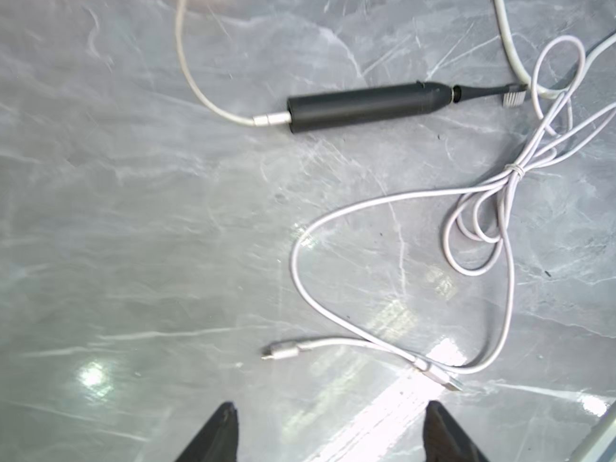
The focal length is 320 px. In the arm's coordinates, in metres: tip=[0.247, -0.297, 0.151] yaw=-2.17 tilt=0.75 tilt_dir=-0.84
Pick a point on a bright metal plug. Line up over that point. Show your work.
Bright metal plug: at (281, 352)
Where the gripper would land: (291, 367)
Error right in the image ≈ -0.008 m
Error up in the image ≈ 0.009 m
Image right, in the arm's axes = (cos(yaw), sin(yaw)) = (cos(-2.17), sin(-2.17)) = (-0.564, -0.826)
Image up, in the arm's axes = (-sin(yaw), cos(yaw)) = (0.826, -0.564)
Move = error right × image right + error up × image up = -0.008 × (-0.564, -0.826) + 0.009 × (0.826, -0.564) = (0.012, 0.002) m
New position = tip + move = (0.247, -0.297) + (0.012, 0.002) = (0.259, -0.295) m
Distance to move = √(0.012² + 0.002²) = 0.012 m
Lined up to begin with (within 0.02 m)? 0.012 < 0.02, so yes
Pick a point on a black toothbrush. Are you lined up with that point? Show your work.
Black toothbrush: at (361, 104)
Where the gripper would land: (291, 367)
Error right in the image ≈ 0.044 m
Error up in the image ≈ 0.178 m
Image right, in the arm's axes = (cos(yaw), sin(yaw)) = (cos(-2.17), sin(-2.17)) = (-0.564, -0.826)
Image up, in the arm's axes = (-sin(yaw), cos(yaw)) = (0.826, -0.564)
Move = error right × image right + error up × image up = 0.044 × (-0.564, -0.826) + 0.178 × (0.826, -0.564) = (0.122, -0.137) m
New position = tip + move = (0.247, -0.297) + (0.122, -0.137) = (0.369, -0.434) m
Distance to move = √(0.122² + (-0.137)²) = 0.183 m
Lined up (within 0.02 m)? 0.183 ≥ 0.02, so no
